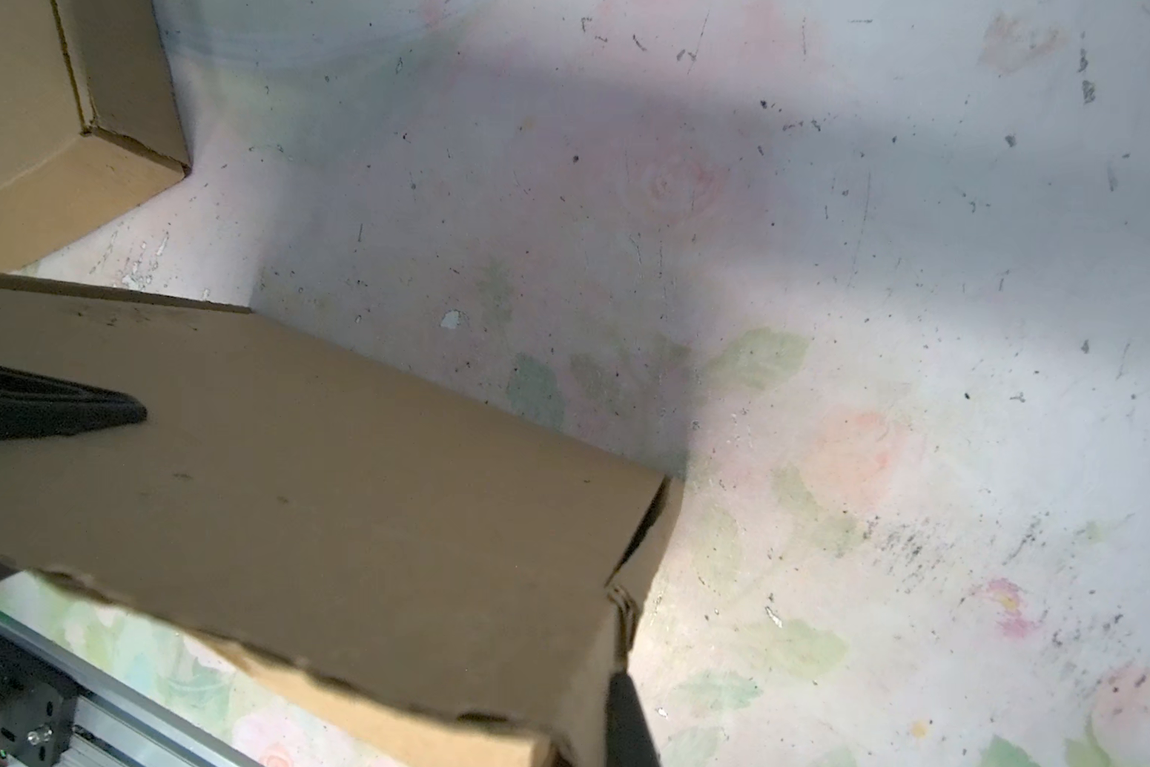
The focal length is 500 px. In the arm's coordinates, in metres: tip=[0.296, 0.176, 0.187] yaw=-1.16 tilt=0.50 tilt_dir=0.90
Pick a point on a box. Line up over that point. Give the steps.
Box: pixel (29, 138)
Spot straight below the gripper: (671, 511)
Gap right in the image ≈ -0.346 m
Gap up in the image ≈ 0.187 m
Image right, in the arm's axes = (cos(yaw), sin(yaw)) = (cos(-1.16), sin(-1.16)) = (0.399, -0.917)
Image up, in the arm's axes = (-sin(yaw), cos(yaw)) = (0.917, 0.399)
Move = gap right × image right + gap up × image up = -0.346 × (0.399, -0.917) + 0.187 × (0.917, 0.399) = (0.033, 0.392) m
New position = tip + move = (0.296, 0.176) + (0.033, 0.392) = (0.329, 0.568) m
Length of the move = √(0.033² + 0.392²) = 0.393 m
Lined up already (within 0.02 m)? 0.393 ≥ 0.02, so no
